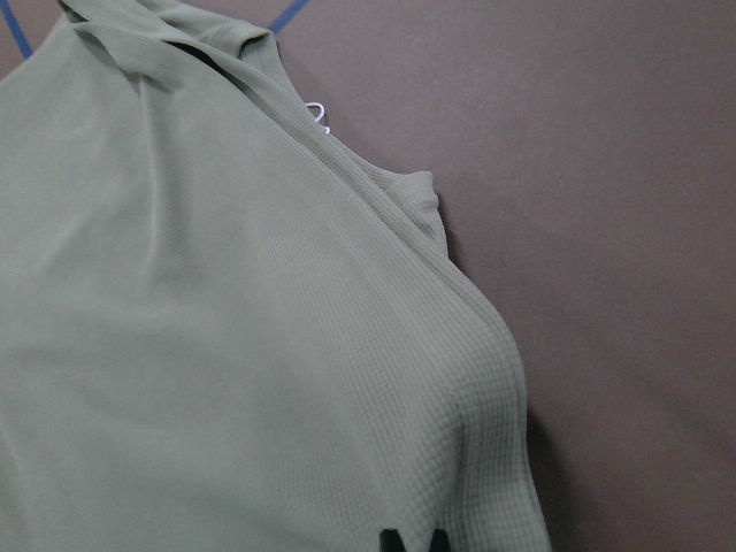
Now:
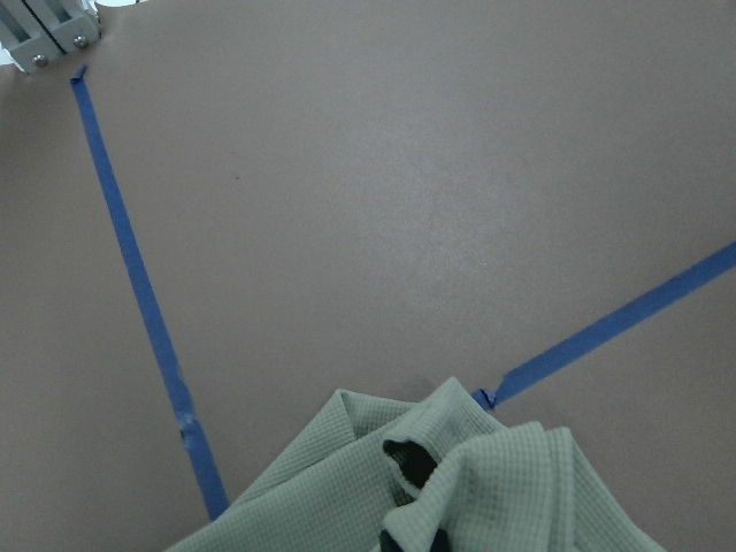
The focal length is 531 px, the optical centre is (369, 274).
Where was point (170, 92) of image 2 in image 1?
out of view
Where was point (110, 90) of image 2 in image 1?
out of view
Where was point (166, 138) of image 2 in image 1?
out of view
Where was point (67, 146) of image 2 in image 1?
out of view
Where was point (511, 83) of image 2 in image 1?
out of view
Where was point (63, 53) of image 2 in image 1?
out of view
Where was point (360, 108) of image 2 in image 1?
out of view
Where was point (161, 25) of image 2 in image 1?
out of view
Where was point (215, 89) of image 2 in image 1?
out of view
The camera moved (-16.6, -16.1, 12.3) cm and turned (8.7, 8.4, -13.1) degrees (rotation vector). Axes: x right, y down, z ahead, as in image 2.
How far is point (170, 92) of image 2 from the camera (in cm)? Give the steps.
In image 1: out of view, so can't triangulate
Depth by eye ~ 37.1 cm
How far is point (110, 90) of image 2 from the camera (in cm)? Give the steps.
In image 1: out of view, so can't triangulate
Depth by eye ~ 38.2 cm
